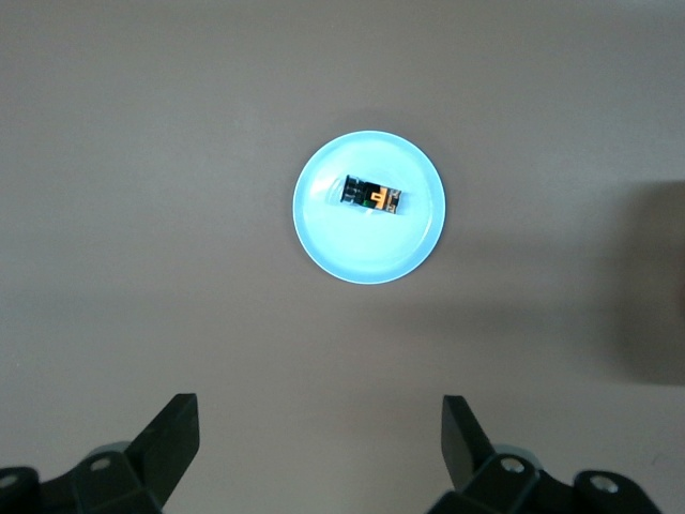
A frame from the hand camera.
Range to the orange switch at (373,196) in cm?
48.4
Depth estimate for the light blue plate at (320,230), please. Use cm.
52.7
How far back from the lens is point (487,488) in cm?
9.5
